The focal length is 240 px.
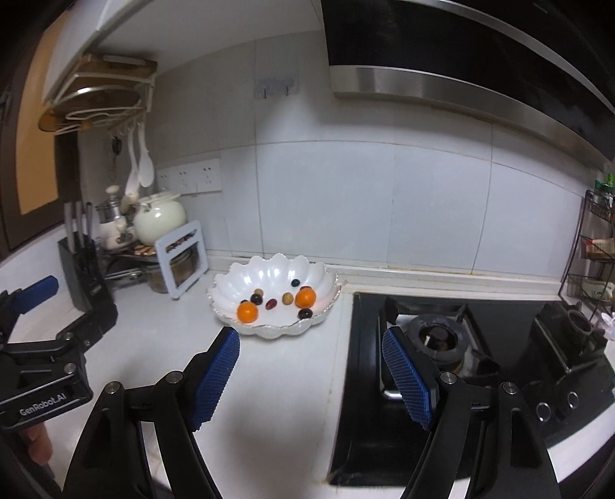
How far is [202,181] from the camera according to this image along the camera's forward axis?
59.1 cm

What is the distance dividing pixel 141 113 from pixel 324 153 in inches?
20.94

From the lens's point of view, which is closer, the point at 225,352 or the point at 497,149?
the point at 225,352

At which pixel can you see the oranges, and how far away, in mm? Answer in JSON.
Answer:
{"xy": [247, 312], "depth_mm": 459}

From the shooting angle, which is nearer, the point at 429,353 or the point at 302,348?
the point at 429,353

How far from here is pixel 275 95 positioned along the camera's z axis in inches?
18.10

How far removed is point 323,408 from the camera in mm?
302

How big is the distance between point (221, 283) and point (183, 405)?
48.2 centimetres

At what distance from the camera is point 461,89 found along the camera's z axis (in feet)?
0.943

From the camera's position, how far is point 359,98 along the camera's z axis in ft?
1.385

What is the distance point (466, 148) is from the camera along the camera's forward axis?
0.423 metres

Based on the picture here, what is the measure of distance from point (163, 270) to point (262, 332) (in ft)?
1.013

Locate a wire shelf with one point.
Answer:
(592, 250)

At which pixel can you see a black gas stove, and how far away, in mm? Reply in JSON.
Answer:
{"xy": [454, 338], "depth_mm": 354}

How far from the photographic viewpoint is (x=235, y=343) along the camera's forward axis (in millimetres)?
114

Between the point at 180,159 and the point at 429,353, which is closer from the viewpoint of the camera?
the point at 429,353

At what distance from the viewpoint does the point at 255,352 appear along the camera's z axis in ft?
1.335

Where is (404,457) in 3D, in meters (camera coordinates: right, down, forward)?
(0.121, 0.252, 0.212)

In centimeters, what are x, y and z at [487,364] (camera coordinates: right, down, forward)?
(28.3, 16.1, 27.7)

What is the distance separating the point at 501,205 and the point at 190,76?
0.923m
